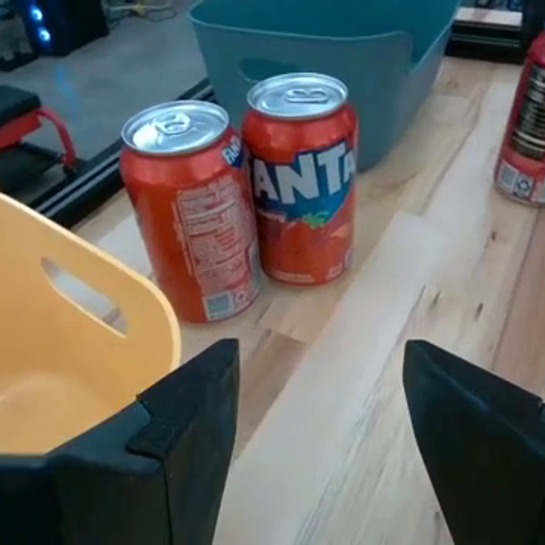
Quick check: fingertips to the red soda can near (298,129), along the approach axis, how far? 6.6 inches.
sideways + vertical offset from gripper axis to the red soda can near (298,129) Right 0.1 inches / up 1.6 inches.
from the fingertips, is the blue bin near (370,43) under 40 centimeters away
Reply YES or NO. YES.
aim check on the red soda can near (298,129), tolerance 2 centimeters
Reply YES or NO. NO.
